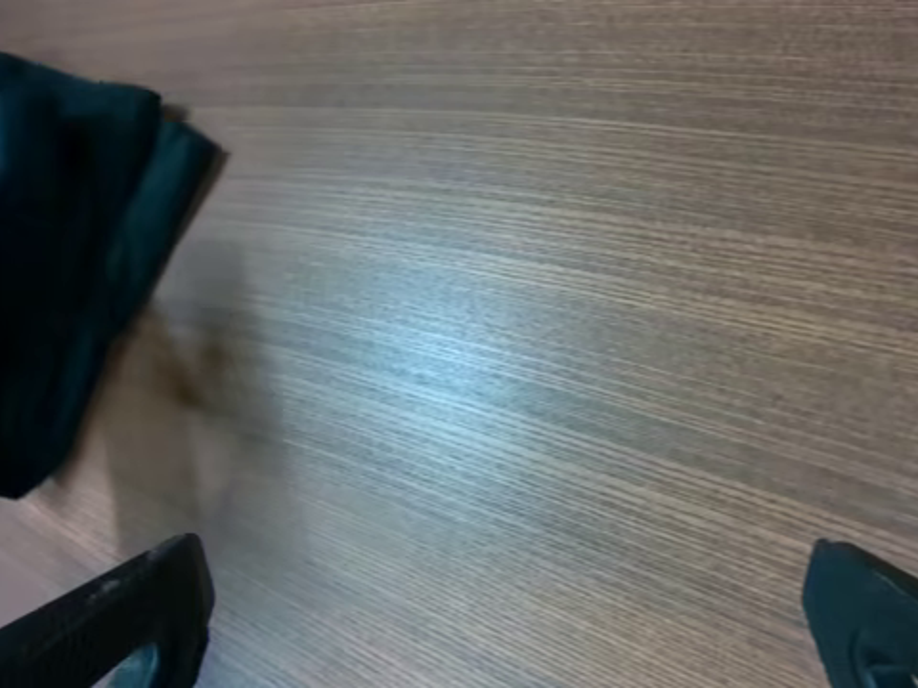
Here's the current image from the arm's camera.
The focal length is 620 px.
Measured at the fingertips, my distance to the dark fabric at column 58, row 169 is 43.2 cm.
